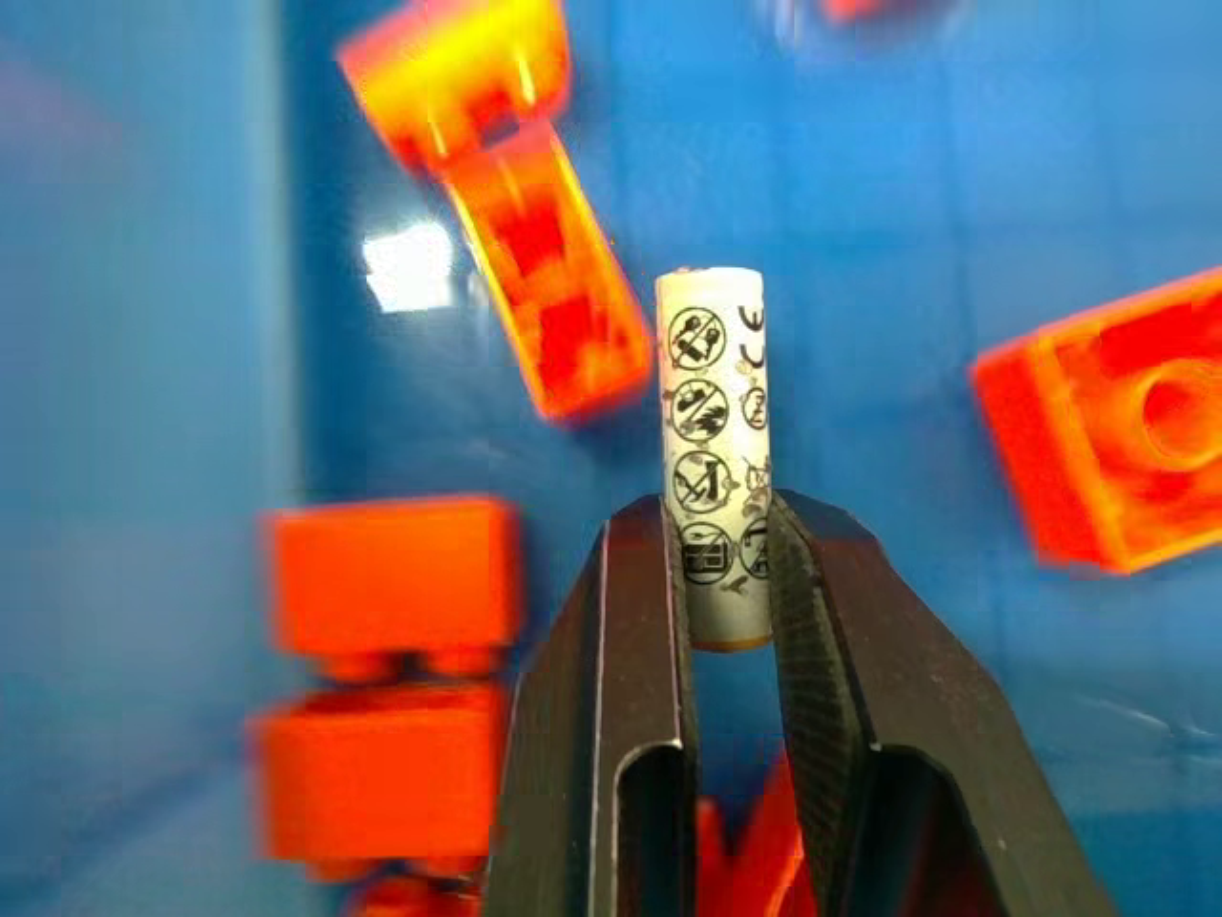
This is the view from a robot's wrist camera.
Looking at the picture, what's the actual width of the small silver-grey cylindrical battery @ (711, 310) in inches? Digits only.
0.5

Between the blue bin @ (944, 190) and the small silver-grey cylindrical battery @ (711, 310), what's closest to the camera?
small silver-grey cylindrical battery

So how long's the small silver-grey cylindrical battery @ (711, 310) in inches? Digits only.
1.9

